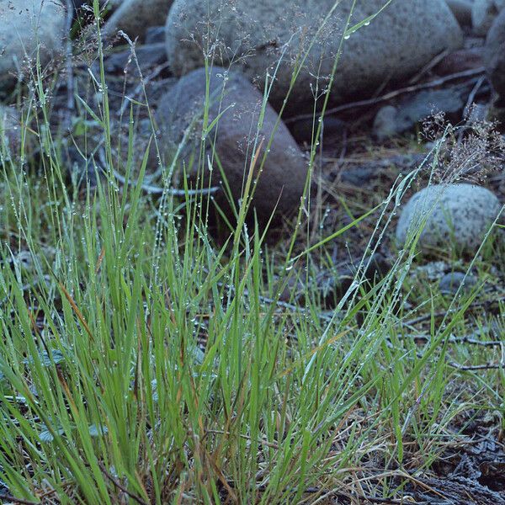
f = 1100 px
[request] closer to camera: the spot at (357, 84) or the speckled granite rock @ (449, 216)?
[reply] speckled granite rock @ (449, 216)
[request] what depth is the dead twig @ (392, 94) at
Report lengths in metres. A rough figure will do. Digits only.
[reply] 1.6
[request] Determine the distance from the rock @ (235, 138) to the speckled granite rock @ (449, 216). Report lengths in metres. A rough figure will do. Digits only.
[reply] 0.3
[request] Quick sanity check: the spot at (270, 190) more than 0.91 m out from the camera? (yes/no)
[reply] Yes
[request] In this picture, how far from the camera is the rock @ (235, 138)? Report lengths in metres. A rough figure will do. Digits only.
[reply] 1.3
